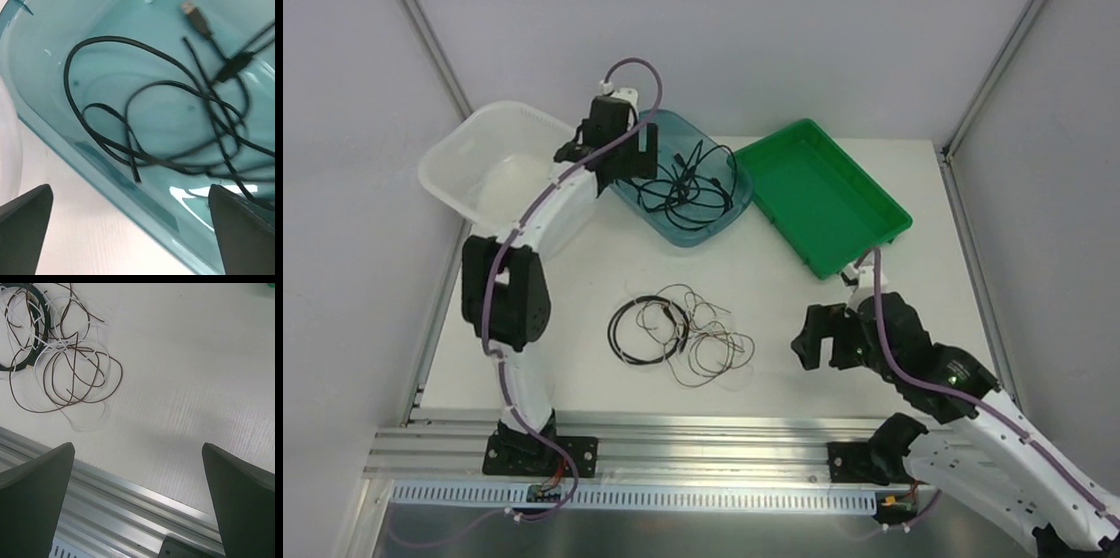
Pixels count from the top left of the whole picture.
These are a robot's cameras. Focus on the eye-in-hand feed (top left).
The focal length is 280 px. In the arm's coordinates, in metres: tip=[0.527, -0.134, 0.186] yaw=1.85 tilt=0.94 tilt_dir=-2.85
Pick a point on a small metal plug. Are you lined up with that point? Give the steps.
Small metal plug: pixel (196, 17)
Going straight down, the gripper lands at: (133, 183)
Error right in the image ≈ 0.070 m
Error up in the image ≈ 0.180 m
Image right, in the arm's axes = (cos(yaw), sin(yaw)) = (cos(1.85), sin(1.85)) = (-0.276, 0.961)
Image up, in the arm's axes = (-sin(yaw), cos(yaw)) = (-0.961, -0.276)
Move = error right × image right + error up × image up = 0.070 × (-0.276, 0.961) + 0.180 × (-0.961, -0.276) = (-0.192, 0.018) m
New position = tip + move = (0.527, -0.134) + (-0.192, 0.018) = (0.335, -0.116) m
Length of the move = √((-0.192)² + 0.018²) = 0.193 m
Lined up (within 0.02 m)? 0.193 ≥ 0.02, so no
